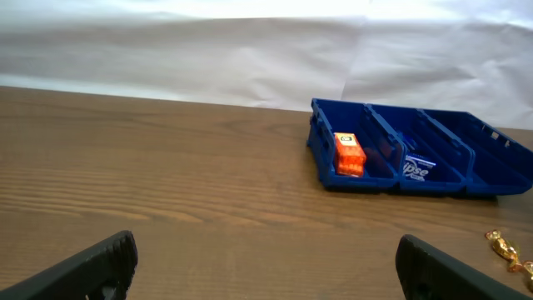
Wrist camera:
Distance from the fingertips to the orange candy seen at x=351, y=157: 13.2 inches.
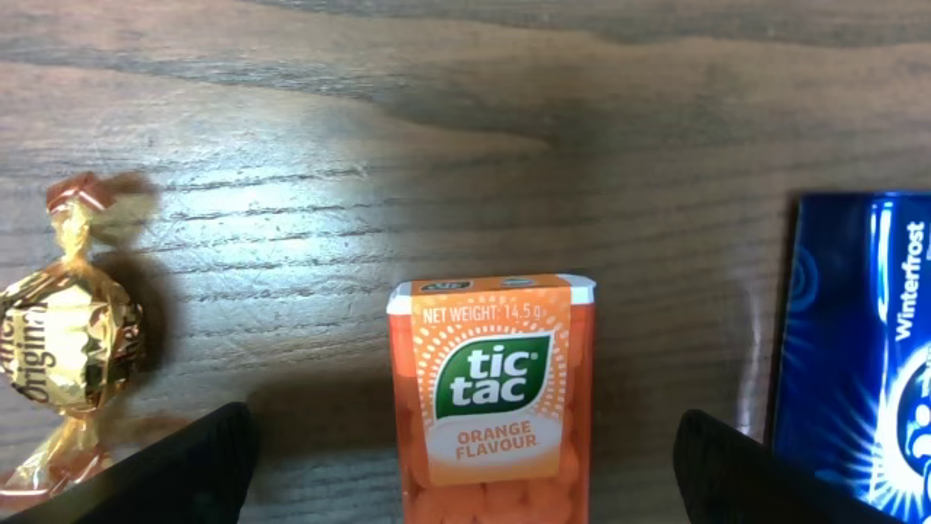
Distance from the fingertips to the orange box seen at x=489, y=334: 1.1 inches.
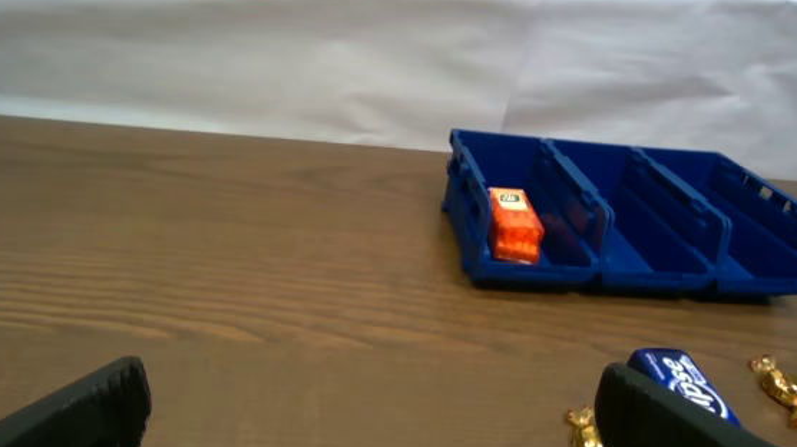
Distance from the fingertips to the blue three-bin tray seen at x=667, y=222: 17.0 inches.
